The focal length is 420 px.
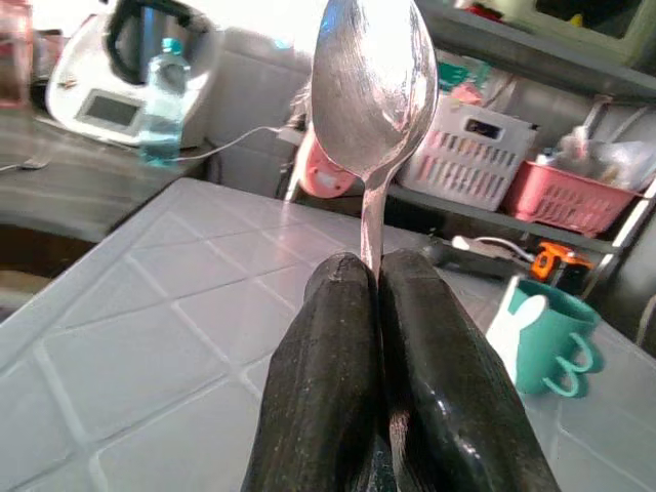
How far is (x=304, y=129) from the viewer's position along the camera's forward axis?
0.96 m

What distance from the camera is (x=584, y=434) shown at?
1.204 feet

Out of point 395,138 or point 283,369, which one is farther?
point 395,138

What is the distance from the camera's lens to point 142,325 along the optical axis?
1.092 feet

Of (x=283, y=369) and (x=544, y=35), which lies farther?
(x=544, y=35)

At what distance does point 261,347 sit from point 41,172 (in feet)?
1.57

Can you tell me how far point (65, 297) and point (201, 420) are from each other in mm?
172

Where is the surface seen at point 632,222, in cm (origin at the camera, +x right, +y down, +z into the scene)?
(67.6, -3.6, 91.0)

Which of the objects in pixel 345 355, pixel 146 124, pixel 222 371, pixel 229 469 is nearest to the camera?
pixel 345 355

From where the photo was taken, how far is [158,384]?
0.910ft

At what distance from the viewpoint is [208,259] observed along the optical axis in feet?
1.58

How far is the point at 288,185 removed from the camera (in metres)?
0.85

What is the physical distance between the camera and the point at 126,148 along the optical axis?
0.83 metres

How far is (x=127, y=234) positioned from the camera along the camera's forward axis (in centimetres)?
48.9

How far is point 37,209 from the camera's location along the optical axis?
1.593 feet

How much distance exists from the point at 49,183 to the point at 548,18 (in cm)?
92.6

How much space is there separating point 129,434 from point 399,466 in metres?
0.23

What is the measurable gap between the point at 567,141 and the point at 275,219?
0.78m

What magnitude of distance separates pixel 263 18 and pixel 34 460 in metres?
1.08

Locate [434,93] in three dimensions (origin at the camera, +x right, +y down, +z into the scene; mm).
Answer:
(29, -39, 112)

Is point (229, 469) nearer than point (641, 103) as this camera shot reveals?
Yes

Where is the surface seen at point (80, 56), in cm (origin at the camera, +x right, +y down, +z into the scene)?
(-52.4, -38.5, 86.9)

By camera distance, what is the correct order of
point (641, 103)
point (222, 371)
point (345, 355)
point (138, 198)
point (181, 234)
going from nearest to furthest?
point (345, 355) → point (222, 371) → point (181, 234) → point (138, 198) → point (641, 103)
